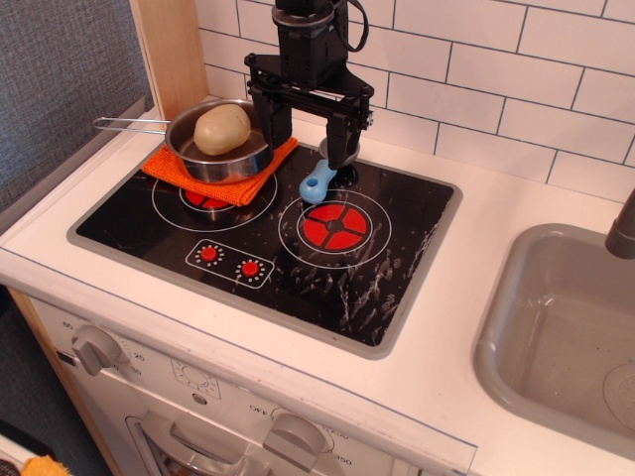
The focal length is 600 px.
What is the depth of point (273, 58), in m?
0.439
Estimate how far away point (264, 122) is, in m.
0.454
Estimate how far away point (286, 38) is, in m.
0.396
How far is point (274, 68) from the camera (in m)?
0.427
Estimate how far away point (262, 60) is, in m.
0.436
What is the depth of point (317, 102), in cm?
42.6
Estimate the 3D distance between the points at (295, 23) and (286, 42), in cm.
2.4
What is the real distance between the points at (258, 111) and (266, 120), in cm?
0.9
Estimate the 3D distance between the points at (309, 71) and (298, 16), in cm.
3.7
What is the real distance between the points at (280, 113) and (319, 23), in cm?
9.5
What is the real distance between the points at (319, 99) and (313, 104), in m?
0.006
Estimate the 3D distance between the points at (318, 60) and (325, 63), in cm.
1.0
